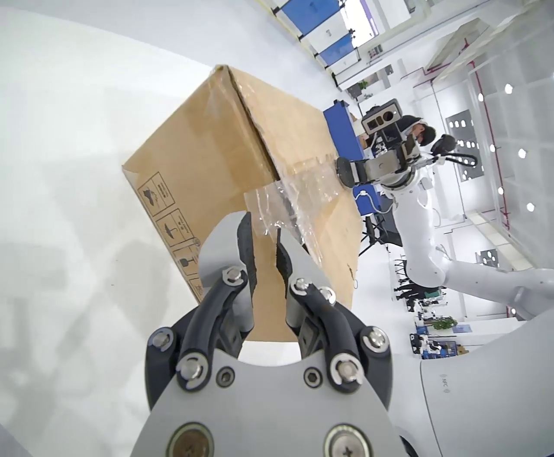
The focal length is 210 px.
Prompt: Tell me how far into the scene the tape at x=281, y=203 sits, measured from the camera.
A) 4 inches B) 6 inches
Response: B) 6 inches

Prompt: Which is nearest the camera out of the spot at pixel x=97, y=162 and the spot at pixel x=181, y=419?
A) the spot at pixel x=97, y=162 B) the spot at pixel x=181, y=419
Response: B) the spot at pixel x=181, y=419

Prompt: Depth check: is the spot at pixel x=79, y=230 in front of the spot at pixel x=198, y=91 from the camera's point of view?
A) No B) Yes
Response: A) No

